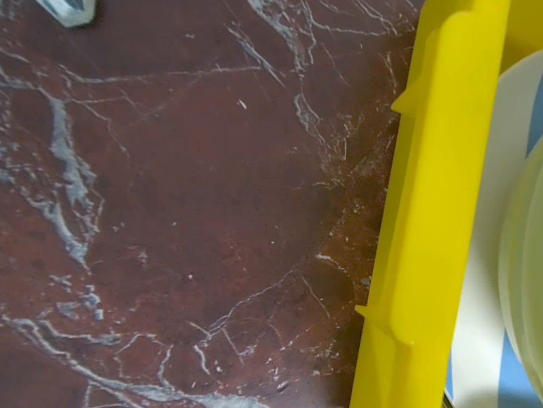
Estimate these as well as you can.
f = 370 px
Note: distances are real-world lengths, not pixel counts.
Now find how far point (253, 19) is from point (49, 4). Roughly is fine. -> That's roughly 3 in.
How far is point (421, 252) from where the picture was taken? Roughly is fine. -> Looks like 4 in.
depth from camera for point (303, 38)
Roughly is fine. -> Somewhere near 8 in.
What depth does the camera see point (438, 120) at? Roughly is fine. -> Somewhere near 4 in.
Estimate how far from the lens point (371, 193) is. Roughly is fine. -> Roughly 8 in.
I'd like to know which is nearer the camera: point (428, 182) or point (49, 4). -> Closer: point (428, 182)
